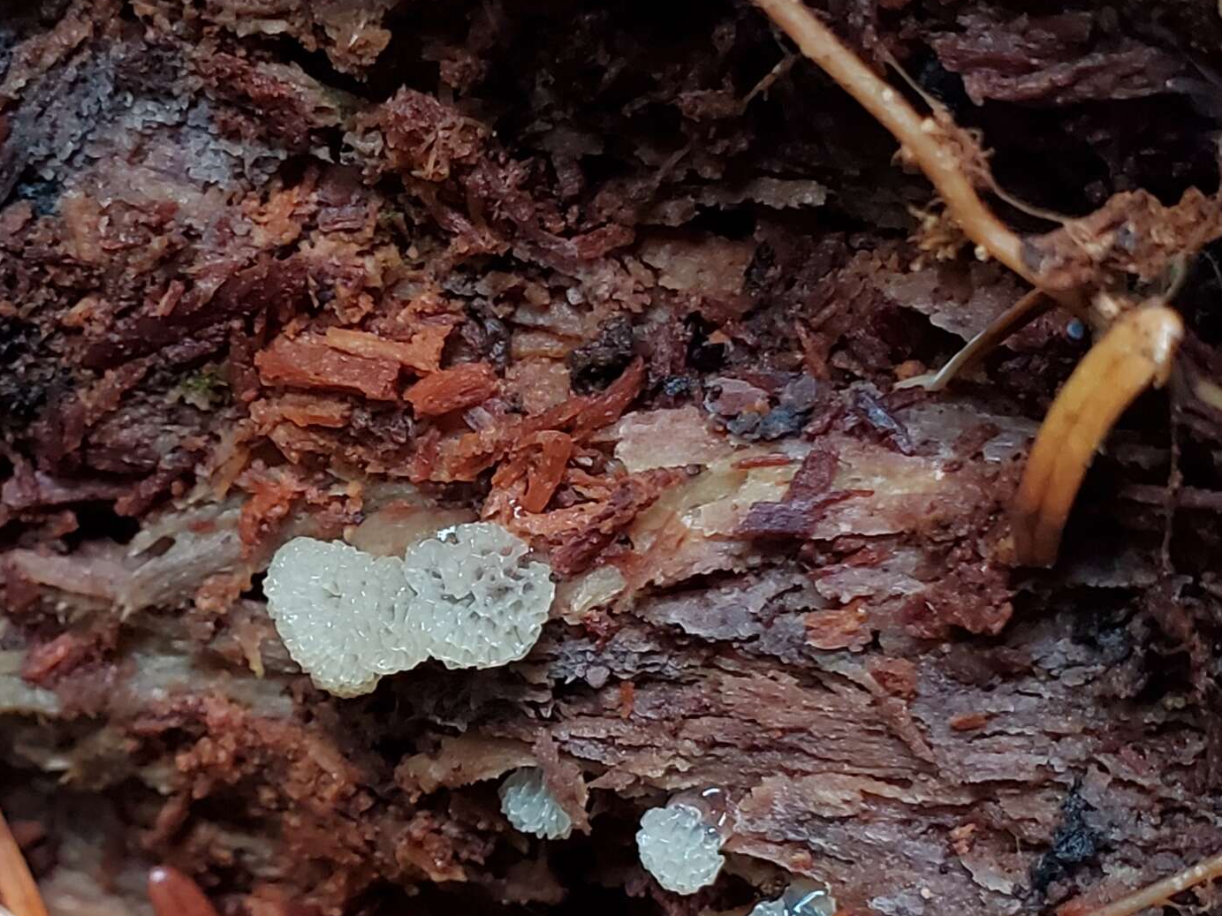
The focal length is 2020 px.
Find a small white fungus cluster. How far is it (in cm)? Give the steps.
Location: (406, 604)
Endpoints: (275, 618), (554, 590)
Size in pixels = √((554 - 275)² + (618 - 590)²) = 280 px
Actual size ≈ 1.1 cm
Distance = focal length · actual size / size in pixels = 2020 · 1.1 / 280 = 7.9 cm
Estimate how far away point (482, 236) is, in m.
0.082
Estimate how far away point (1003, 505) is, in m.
0.074
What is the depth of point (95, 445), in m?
0.088
